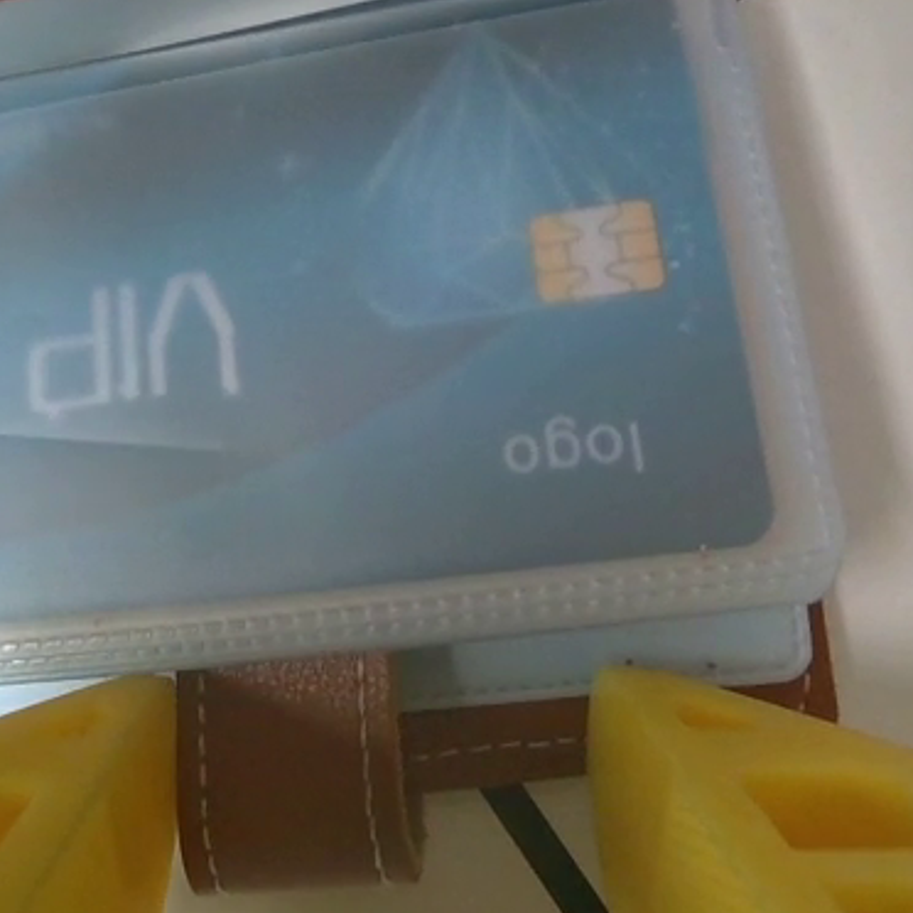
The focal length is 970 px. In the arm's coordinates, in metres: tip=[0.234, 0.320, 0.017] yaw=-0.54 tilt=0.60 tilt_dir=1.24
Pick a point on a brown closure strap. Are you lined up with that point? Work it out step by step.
Brown closure strap: pixel (303, 774)
Going straight down, the gripper lands at: (383, 724)
Error right in the picture: about -0.007 m
Error up in the picture: about -0.003 m
Picture right, in the arm's axes = (cos(yaw), sin(yaw)) = (cos(-0.54), sin(-0.54)) = (0.858, -0.514)
Picture up, in the arm's axes = (-sin(yaw), cos(yaw)) = (0.514, 0.858)
Move = error right * picture right + error up * picture up = -0.007 * (0.858, -0.514) + (-0.003) * (0.514, 0.858) = (-0.008, 0.001) m
Goal = tip + move = (0.234, 0.320) + (-0.008, 0.001) = (0.226, 0.321) m
Length of the move = sqrt((-0.008)^2 + 0.001^2) = 0.008 m
Lined up (within 0.02 m)? 0.008 < 0.02, so yes
